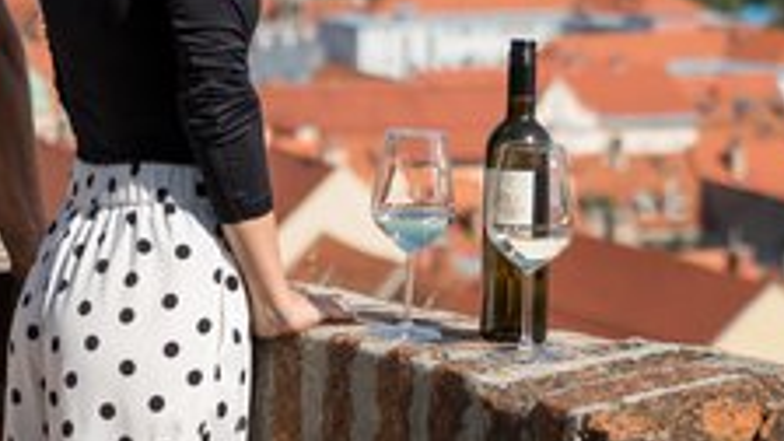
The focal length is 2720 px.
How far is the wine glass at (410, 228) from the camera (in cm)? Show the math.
Edge pixels: (408, 129), (408, 310)
Real size: about 22.5 cm
Size in pixels = 310 - 129 = 181 px
Depth = focal length * real size / size in pixels = 2720 * 22.5 / 181 = 338.1 cm
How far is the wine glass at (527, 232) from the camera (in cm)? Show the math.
Edge pixels: (527, 141), (527, 349)
Real size: about 24.5 cm
Size in pixels = 349 - 141 = 208 px
Depth = focal length * real size / size in pixels = 2720 * 24.5 / 208 = 320.4 cm
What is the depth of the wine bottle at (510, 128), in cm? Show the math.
Edge pixels: (514, 39), (512, 342)
Real size: about 36.0 cm
Size in pixels = sqrt((514 - 512)^2 + (342 - 39)^2) = 303 px
Depth = focal length * real size / size in pixels = 2720 * 36.0 / 303 = 323.2 cm
